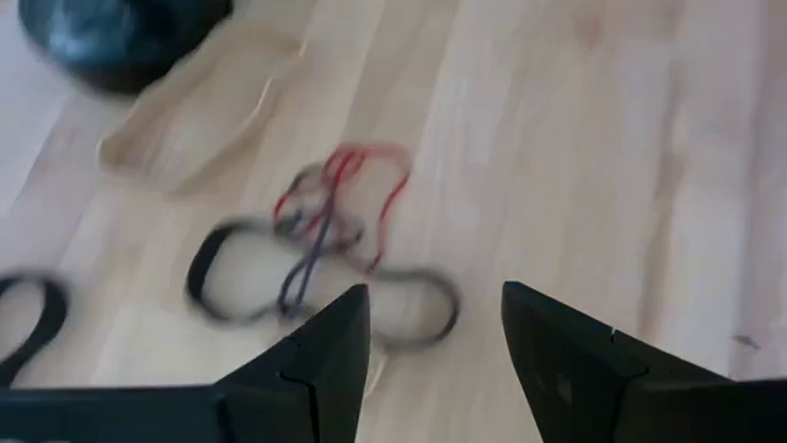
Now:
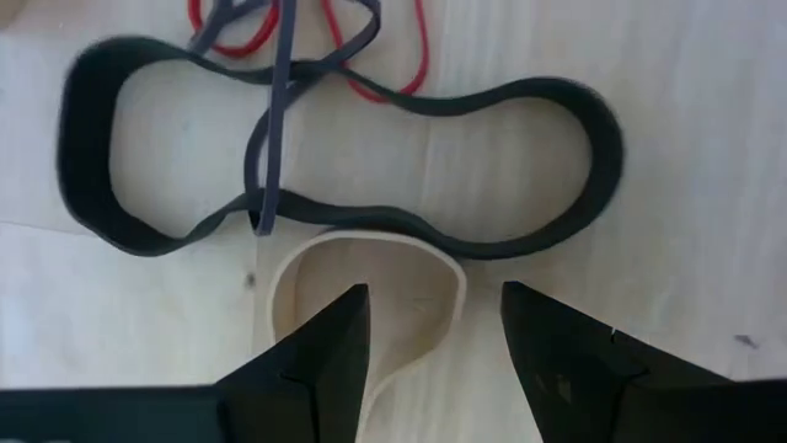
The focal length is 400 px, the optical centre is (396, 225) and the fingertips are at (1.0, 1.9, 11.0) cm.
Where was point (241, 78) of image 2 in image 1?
[293, 248]
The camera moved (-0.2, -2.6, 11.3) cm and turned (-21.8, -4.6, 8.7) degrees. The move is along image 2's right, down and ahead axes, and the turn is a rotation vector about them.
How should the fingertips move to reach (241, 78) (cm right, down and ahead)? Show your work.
Same point in image 1: (293, 248)
Lens distortion: small
With the camera's turn undone = (293, 248) rotated by (21.8, 4.6, -8.7) degrees = (316, 106)
Disparity in x = 316 - 241 = 75 px
Pixels from centre = 316 - 396 = -80 px
Depth = (focal length * move right - pixels from centre * move ahead) / disparity = (400 * (-0.2) - (-80) * 11.3) / 75 = (-80 - (-904)) / 75 = 824 / 75 = 11.0 cm
Right of the camera = (x - centre x) * depth / focal length = (241 - 396) * 11.0 / 400 = -4.3 cm
Down from the camera = (y - centre y) * depth / focal length = (78 - 225) * 11.0 / 400 = -4.0 cm
From the fingertips = (right, down, depth) - fingertips = (-4.3, -4.0, 11.0) - (1.0, 1.9, 11.0) = (-5.3, -5.9, 0.0) cm
Between the fingers? no
